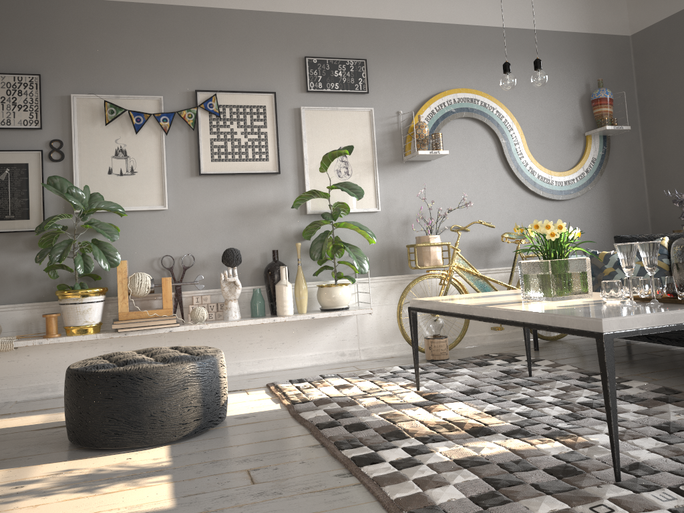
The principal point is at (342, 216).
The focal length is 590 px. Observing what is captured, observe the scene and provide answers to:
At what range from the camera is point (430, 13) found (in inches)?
190

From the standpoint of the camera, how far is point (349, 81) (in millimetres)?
4529

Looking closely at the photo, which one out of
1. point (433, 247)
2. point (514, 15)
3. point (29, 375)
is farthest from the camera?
point (514, 15)

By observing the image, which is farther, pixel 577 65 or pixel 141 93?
pixel 577 65

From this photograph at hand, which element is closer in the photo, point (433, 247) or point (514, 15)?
point (433, 247)

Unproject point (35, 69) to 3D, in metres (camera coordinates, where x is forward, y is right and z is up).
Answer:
(3.89, -2.02, 0.97)

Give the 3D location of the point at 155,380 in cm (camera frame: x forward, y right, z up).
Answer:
(250, -79, -70)

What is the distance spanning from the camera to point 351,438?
7.80 feet

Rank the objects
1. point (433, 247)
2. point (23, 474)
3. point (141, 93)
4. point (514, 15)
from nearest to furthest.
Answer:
point (23, 474)
point (141, 93)
point (433, 247)
point (514, 15)

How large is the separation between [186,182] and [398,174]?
1.61 metres

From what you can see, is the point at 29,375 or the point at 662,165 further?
the point at 662,165

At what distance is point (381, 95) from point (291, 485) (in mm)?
3267

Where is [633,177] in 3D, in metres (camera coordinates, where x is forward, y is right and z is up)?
(5.30, 2.62, 0.35)

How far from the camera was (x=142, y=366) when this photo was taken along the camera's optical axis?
2.53m

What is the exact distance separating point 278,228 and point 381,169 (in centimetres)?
93

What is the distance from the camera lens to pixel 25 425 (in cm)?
304

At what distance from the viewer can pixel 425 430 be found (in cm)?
242

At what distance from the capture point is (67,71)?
395 centimetres

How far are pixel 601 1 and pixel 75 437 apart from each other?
5.36 metres

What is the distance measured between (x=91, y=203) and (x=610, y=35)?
4.61 metres

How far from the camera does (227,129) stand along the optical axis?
4214mm

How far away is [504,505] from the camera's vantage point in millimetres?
1650

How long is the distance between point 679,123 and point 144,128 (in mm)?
4293
